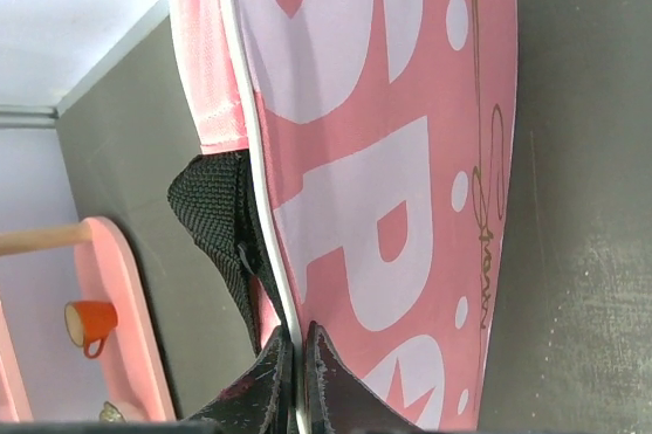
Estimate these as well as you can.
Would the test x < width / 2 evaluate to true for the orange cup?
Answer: yes
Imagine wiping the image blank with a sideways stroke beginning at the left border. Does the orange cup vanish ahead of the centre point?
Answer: yes
